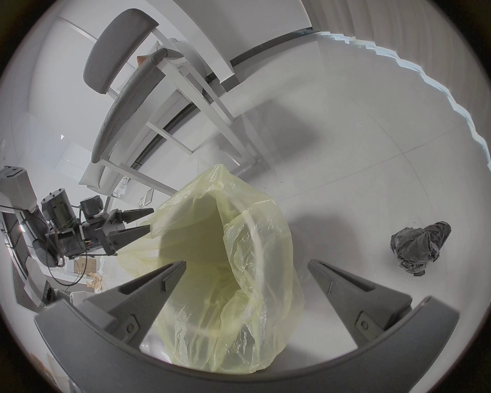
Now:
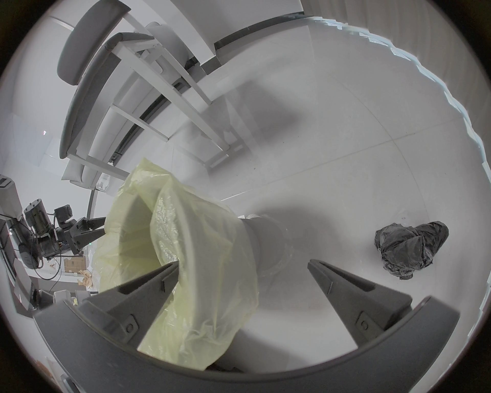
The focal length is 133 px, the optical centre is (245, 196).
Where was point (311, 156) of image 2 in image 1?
[332, 171]
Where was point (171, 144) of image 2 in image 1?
[195, 157]
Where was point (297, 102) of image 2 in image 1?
[316, 121]
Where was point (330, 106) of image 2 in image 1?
[346, 125]
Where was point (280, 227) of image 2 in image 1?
[305, 236]
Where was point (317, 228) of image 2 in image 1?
[339, 236]
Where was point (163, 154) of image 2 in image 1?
[186, 166]
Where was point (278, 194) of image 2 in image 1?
[303, 205]
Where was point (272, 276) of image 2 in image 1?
[298, 280]
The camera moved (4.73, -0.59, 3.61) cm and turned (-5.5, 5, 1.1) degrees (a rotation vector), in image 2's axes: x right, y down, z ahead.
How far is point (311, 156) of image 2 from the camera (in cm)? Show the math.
In image 1: (332, 171)
Lens distortion: too large to triangulate
Depth ≈ 31.4 cm
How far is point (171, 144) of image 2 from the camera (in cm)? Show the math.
In image 1: (195, 157)
Lens distortion: too large to triangulate
Depth ≈ 64.6 cm
